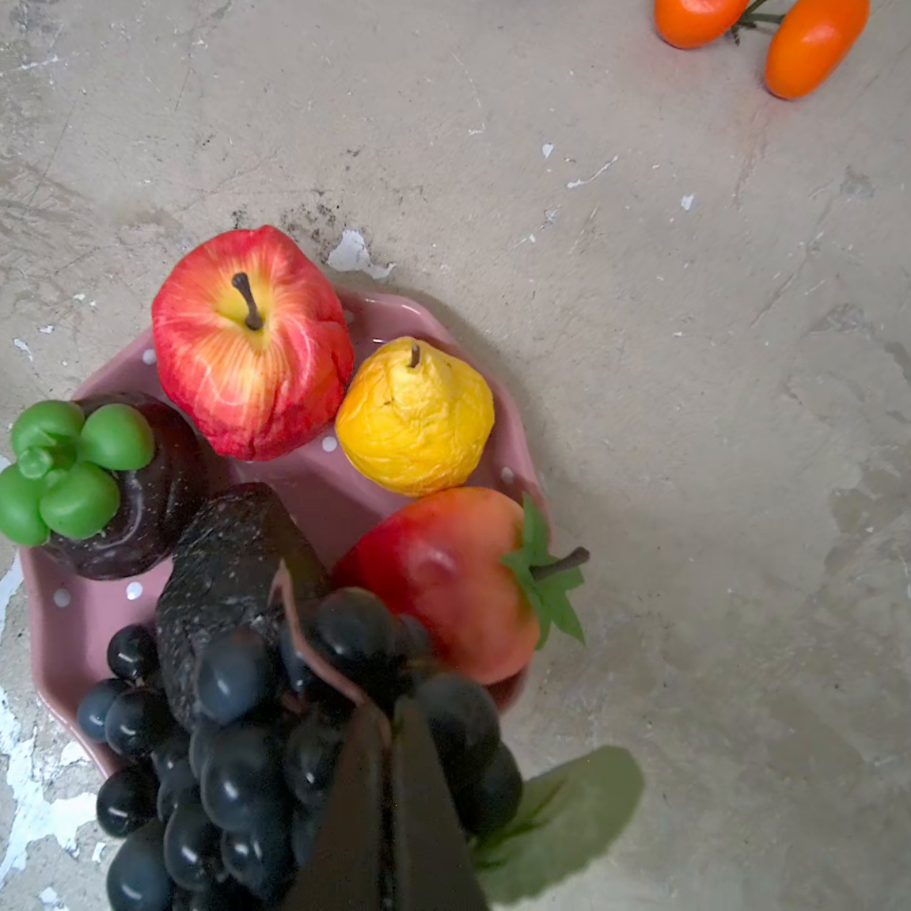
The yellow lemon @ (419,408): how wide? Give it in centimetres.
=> Roughly 5.0 cm.
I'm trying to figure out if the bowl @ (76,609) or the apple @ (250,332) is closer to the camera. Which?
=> The apple.
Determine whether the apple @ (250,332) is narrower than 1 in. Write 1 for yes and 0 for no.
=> 0
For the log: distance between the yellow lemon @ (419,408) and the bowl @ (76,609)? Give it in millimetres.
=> Roughly 150 mm.
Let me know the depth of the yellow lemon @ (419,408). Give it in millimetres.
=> Roughly 168 mm.
